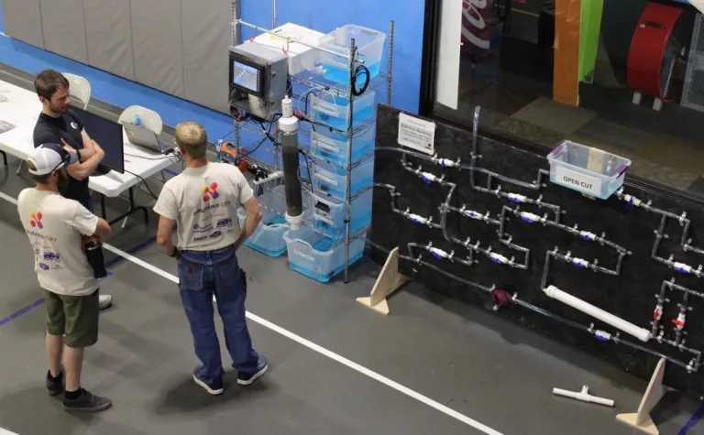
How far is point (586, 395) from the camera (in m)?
4.98
